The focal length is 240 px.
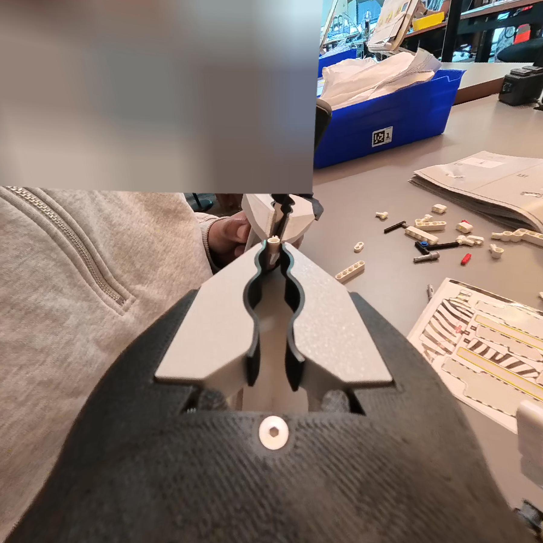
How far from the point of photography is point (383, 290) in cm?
24.7

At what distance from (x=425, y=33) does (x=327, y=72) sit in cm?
391.7

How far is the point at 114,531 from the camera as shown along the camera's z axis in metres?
0.040

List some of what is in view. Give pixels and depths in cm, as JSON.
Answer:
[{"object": "open booklet", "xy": [502, 185], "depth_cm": 28.9}, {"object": "short white beam", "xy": [350, 270], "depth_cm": 27.2}, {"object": "small white tube-shaped connector", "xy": [273, 244], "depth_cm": 13.8}, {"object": "blue bin", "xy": [393, 116], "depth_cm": 44.8}]

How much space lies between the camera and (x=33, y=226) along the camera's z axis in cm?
15.8

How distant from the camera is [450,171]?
35.5cm

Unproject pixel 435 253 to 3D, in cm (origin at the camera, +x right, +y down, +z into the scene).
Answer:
(17.6, -2.1, 25.4)

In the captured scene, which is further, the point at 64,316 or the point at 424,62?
the point at 424,62

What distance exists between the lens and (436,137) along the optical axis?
482 millimetres

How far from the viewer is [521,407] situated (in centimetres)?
8.8

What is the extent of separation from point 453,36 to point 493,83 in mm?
899

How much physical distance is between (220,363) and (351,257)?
0.838 ft

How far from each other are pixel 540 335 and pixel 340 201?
0.933ft

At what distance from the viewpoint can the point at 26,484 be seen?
143mm

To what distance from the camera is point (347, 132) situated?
1.509 feet

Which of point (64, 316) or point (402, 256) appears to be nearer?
point (64, 316)

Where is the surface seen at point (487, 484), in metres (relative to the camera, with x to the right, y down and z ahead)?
(0.041, 0.040, 0.047)
